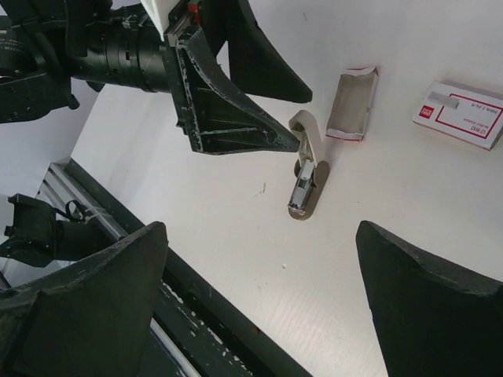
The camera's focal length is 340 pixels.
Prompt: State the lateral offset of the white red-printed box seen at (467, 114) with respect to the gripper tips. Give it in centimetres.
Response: That's 16.7 cm to the right.

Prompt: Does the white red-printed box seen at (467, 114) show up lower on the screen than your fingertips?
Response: No.

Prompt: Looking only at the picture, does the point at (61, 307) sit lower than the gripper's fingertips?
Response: Yes.

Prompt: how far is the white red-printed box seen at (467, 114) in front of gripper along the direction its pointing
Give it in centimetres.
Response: Estimated 13.7 cm.

